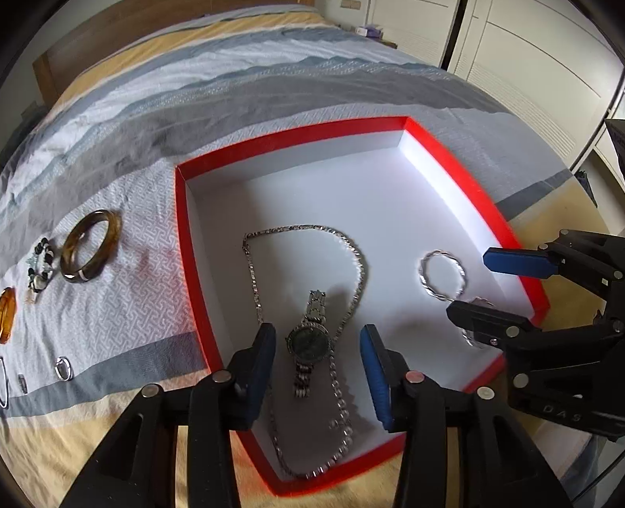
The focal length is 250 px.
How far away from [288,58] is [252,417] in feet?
1.855

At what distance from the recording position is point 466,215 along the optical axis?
6.76 inches

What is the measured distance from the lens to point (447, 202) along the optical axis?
187mm

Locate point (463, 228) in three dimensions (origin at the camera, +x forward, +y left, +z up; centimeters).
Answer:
(17.7, -12.6, 2.3)

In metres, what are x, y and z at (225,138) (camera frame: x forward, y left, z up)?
(0.218, 0.088, 0.118)

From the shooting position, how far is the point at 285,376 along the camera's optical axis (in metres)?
0.120

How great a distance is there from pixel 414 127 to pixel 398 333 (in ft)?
0.580

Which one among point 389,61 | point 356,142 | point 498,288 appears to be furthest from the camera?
point 389,61

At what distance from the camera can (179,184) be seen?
0.144 metres

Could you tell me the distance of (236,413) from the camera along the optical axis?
6.4 cm

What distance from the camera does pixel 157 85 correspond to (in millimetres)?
345

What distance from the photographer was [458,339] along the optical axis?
0.133 m

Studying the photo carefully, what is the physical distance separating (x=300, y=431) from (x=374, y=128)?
0.231 meters

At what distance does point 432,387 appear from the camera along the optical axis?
66 mm

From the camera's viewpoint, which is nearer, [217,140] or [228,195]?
[228,195]

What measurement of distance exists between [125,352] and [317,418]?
123mm

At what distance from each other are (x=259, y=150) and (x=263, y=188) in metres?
0.030

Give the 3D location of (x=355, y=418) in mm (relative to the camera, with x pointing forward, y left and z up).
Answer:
(110, -23, -89)

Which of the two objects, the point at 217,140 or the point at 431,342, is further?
the point at 217,140

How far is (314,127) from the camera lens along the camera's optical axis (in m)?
0.174

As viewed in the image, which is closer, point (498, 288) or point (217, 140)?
point (498, 288)

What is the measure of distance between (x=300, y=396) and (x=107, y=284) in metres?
0.156

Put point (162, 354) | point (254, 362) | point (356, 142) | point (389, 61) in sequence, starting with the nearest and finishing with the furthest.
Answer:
point (254, 362) → point (162, 354) → point (356, 142) → point (389, 61)
